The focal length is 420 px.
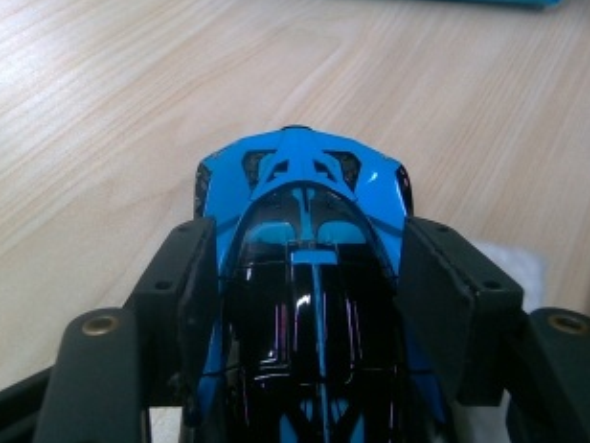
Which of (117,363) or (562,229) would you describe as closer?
(117,363)

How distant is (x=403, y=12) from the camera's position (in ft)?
0.719

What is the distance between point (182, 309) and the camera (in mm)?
67

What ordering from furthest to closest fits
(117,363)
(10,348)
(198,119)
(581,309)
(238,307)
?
(198,119) > (581,309) > (10,348) > (238,307) > (117,363)

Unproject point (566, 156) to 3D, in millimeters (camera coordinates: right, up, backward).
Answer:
(112, 27, -178)

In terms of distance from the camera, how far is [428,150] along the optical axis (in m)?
0.172

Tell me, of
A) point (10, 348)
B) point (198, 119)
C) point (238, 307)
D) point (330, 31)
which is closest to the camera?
point (238, 307)

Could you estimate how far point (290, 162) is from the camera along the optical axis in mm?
129

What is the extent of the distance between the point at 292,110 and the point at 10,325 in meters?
0.129

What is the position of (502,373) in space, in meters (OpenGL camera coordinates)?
(0.033, -0.024, -0.069)

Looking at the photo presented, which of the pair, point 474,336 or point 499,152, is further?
point 499,152

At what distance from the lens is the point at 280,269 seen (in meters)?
0.104

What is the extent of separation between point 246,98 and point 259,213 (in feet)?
0.282

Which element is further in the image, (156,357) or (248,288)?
(248,288)

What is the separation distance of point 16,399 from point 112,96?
0.467 ft

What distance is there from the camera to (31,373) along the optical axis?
0.115 meters

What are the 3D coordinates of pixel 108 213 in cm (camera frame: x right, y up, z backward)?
(-6.6, 0.3, -14.3)

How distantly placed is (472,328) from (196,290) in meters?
0.047

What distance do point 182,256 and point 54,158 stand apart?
0.352ft

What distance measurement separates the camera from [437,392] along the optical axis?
0.282ft

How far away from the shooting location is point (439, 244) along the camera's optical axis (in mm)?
81

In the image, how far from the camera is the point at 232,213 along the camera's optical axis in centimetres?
10.7

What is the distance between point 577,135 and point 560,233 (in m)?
0.055
